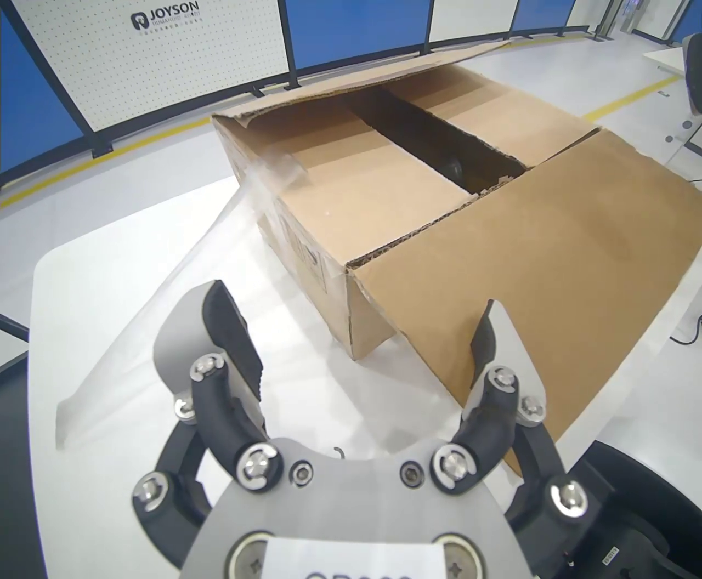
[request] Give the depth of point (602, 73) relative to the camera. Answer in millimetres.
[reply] 2531 millimetres.
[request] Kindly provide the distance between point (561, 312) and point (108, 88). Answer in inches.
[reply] 95.2 inches.
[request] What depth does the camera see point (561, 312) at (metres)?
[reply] 0.139 metres.
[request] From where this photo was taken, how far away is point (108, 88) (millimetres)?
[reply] 1435 millimetres.
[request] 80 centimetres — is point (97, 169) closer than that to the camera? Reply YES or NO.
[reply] NO.
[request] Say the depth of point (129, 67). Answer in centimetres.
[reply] 144.1 centimetres.
